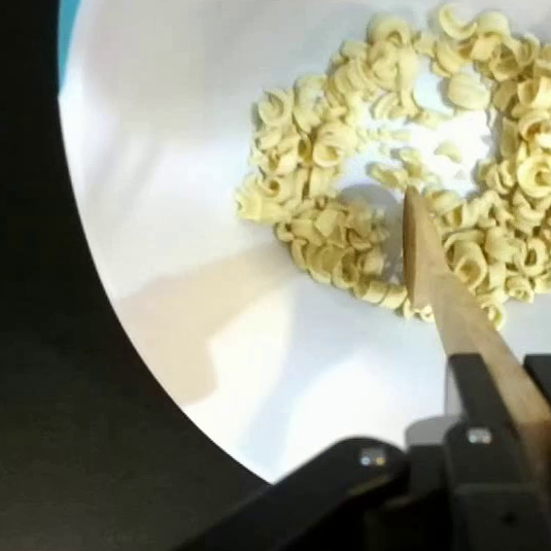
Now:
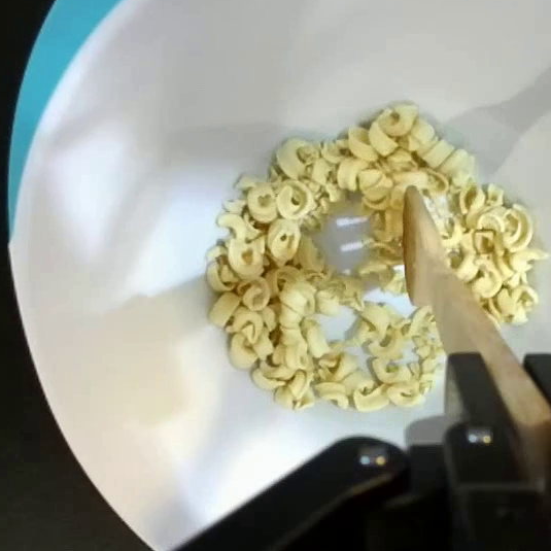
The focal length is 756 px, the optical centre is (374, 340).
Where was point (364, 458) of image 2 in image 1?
on the gripper
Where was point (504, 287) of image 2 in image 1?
out of view
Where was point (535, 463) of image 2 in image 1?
on the gripper
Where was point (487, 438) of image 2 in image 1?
on the gripper
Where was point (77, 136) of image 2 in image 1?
out of view
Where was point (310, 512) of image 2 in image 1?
on the gripper
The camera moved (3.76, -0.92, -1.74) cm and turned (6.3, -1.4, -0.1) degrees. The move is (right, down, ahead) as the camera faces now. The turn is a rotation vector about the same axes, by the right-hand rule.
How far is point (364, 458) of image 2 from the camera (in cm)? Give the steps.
In image 1: it moves with the camera, so can't triangulate
Depth ≈ 11.9 cm
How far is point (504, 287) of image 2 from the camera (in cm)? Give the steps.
In image 1: out of view, so can't triangulate
Depth ≈ 37.9 cm
